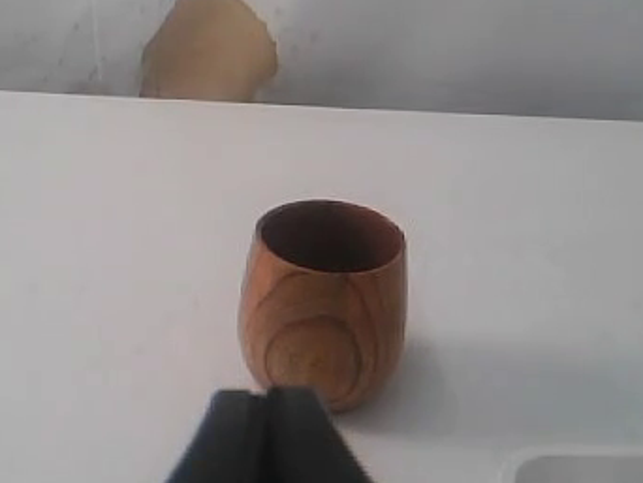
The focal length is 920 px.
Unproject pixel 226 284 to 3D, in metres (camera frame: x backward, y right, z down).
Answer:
(-0.500, -0.051, 0.023)

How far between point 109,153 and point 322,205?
0.263m

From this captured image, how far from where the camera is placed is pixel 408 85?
30.87 inches

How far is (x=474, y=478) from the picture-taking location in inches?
15.32

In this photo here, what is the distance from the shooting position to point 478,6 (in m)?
0.755

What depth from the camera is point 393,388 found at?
43.5cm

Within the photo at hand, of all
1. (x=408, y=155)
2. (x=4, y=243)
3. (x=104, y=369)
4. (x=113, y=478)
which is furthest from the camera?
(x=408, y=155)

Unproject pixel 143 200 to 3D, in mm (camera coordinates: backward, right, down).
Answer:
(-579, -113, -26)

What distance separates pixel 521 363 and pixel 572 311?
0.065 metres

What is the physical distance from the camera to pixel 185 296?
48.7 cm

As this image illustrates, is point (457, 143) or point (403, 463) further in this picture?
point (457, 143)

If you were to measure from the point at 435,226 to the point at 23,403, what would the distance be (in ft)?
0.923

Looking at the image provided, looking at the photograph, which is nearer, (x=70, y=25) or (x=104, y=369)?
(x=104, y=369)

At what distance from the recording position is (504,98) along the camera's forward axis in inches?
31.38

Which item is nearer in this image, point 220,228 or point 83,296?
point 83,296

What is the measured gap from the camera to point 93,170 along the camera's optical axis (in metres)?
0.610

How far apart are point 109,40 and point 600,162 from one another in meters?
0.397

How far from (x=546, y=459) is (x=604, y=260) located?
0.196 m

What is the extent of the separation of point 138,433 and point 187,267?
0.451 feet

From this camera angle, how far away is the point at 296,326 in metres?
0.386

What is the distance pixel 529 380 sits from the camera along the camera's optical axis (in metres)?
0.453

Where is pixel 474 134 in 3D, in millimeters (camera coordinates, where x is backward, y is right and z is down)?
(-725, 118, -83)

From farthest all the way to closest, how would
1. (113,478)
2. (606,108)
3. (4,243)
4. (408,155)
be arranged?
(606,108) → (408,155) → (4,243) → (113,478)
